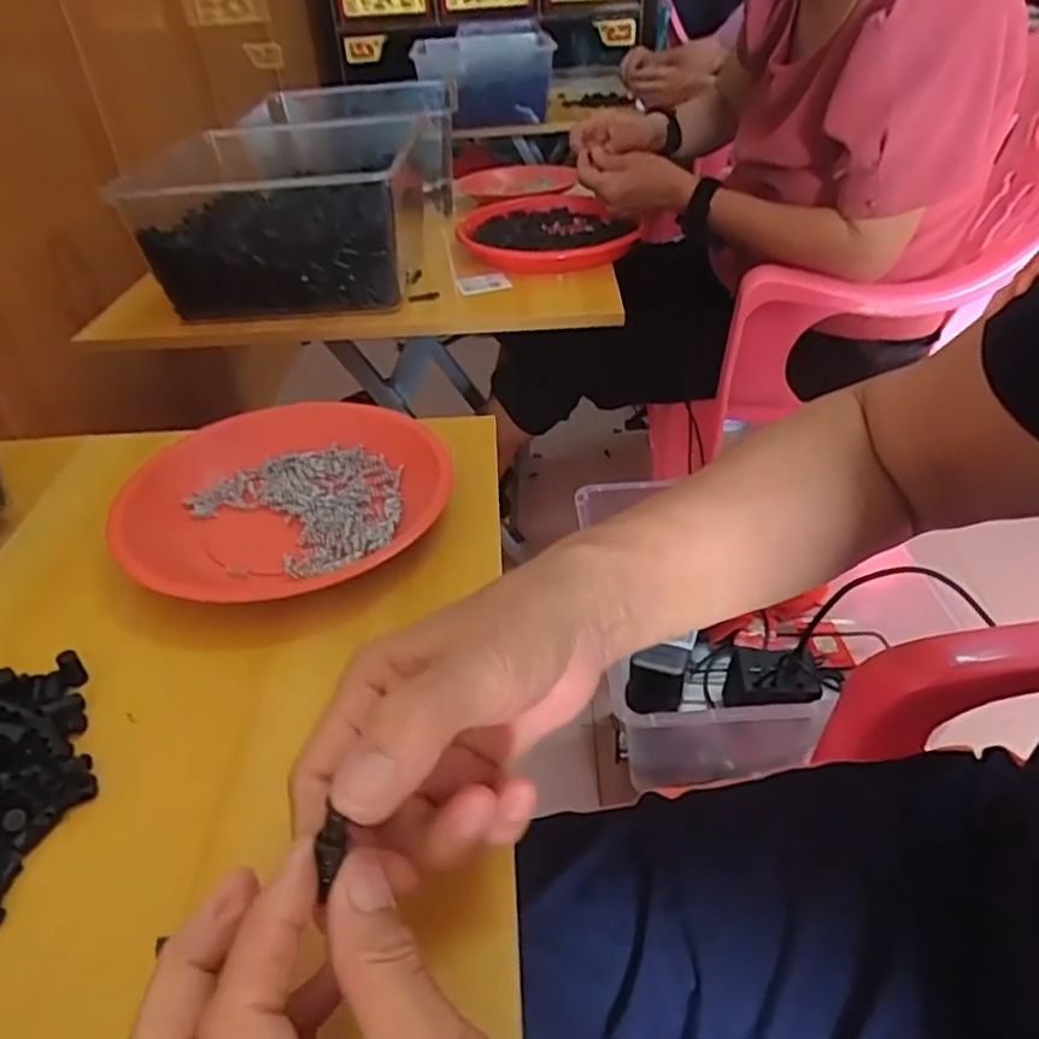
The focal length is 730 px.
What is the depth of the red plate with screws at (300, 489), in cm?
44.0
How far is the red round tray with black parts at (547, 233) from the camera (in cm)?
95.5
